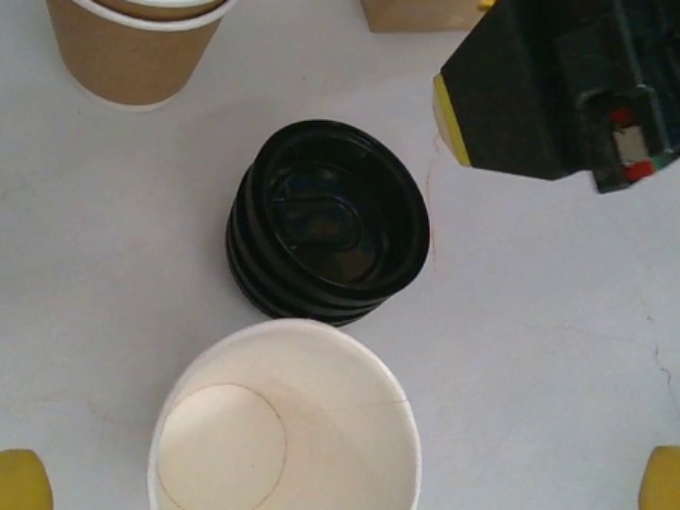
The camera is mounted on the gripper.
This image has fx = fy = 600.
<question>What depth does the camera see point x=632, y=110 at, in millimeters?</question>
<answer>I'd estimate 150 mm.</answer>
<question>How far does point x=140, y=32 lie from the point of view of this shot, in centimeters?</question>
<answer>22.5 cm from the camera.</answer>
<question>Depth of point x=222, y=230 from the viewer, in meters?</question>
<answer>Close to 0.305 m.</answer>
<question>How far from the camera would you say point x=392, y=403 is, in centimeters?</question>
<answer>20.4 cm, roughly.</answer>
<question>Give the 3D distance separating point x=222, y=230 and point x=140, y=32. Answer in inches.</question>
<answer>It comes to 4.3 in.</answer>
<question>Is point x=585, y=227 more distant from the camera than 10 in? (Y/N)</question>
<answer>Y</answer>
